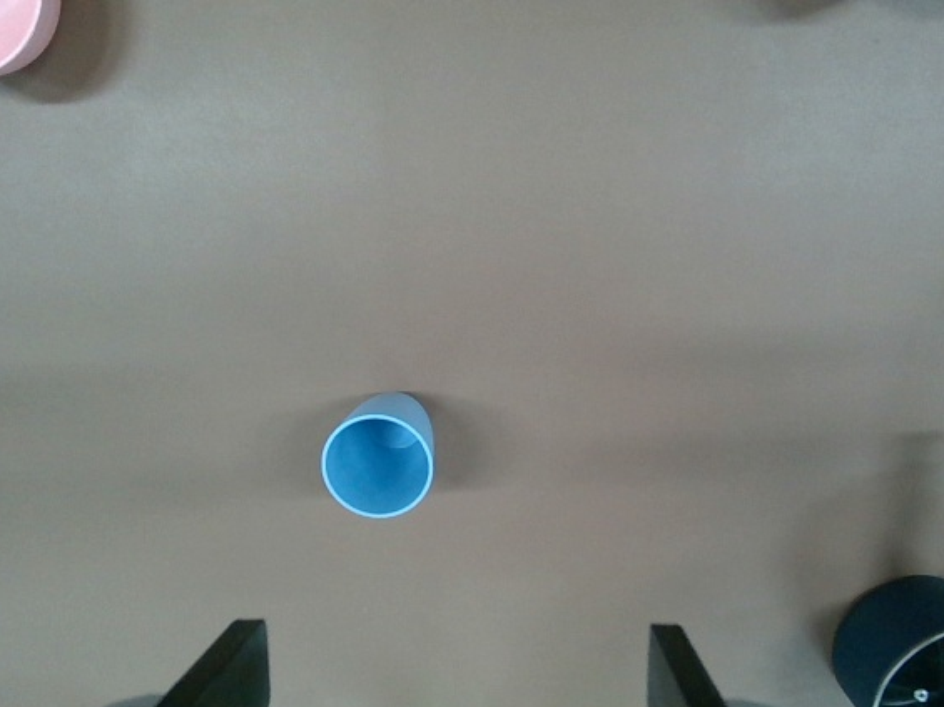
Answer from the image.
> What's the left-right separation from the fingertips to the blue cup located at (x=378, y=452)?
9.4cm left, approximately.
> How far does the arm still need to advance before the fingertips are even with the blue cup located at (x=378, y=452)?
That'd be 38.3cm.
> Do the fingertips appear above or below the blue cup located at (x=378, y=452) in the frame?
In the frame, the fingertips are below the blue cup located at (x=378, y=452).
